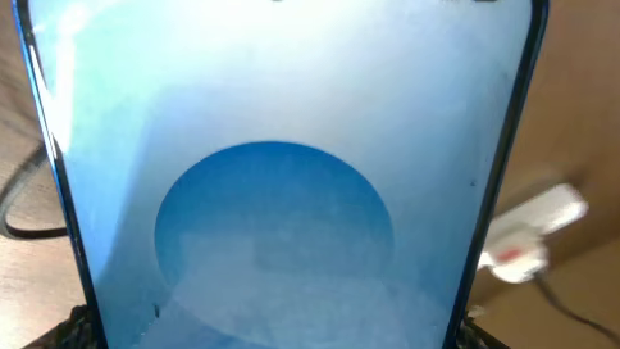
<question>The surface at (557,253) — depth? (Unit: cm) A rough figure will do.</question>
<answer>68 cm</answer>
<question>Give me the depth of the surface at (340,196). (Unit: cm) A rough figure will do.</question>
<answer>7 cm</answer>
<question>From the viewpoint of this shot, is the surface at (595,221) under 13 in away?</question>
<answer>No</answer>
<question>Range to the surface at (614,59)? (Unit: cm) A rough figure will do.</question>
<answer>29 cm</answer>
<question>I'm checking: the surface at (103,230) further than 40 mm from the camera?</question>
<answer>Yes</answer>
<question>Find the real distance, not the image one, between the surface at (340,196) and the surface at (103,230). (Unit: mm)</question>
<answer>43 mm</answer>
